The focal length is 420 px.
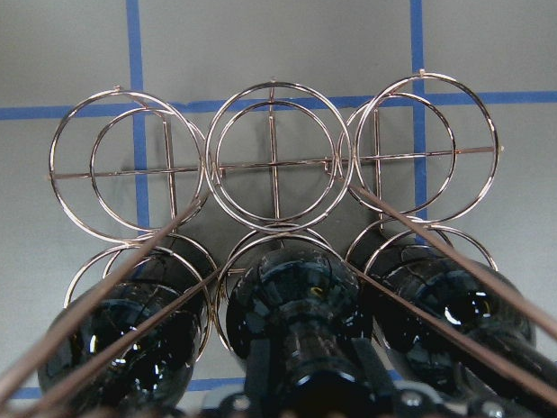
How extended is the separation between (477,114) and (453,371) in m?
0.245

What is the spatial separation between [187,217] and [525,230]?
0.293 metres

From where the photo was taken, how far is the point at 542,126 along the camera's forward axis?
0.354m

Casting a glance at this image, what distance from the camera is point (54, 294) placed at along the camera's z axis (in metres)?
0.356

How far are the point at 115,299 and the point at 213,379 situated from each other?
199 millimetres

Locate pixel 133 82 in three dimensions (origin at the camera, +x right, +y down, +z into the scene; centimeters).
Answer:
(-12.0, -10.4, 34.5)

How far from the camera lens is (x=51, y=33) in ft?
1.117

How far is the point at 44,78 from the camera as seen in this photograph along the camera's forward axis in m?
0.343

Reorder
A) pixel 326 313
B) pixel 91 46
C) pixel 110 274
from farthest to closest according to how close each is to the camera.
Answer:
pixel 91 46, pixel 110 274, pixel 326 313

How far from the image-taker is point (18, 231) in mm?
351

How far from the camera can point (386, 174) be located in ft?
1.162

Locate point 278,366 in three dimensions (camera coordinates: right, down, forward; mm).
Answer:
(0, 50, 132)

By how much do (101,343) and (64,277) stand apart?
0.202m

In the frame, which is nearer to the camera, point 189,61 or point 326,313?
point 326,313

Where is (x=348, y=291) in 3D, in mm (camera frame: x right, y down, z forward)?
(33, 39, 197)

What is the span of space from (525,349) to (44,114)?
0.367 m

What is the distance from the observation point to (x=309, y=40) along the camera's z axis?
13.59 inches

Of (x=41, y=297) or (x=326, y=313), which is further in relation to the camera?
(x=41, y=297)

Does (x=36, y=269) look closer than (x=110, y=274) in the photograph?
No

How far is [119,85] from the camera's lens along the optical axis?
0.344 meters

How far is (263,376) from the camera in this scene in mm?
129

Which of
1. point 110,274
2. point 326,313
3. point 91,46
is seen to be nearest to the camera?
point 326,313

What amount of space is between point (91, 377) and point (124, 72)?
0.857ft
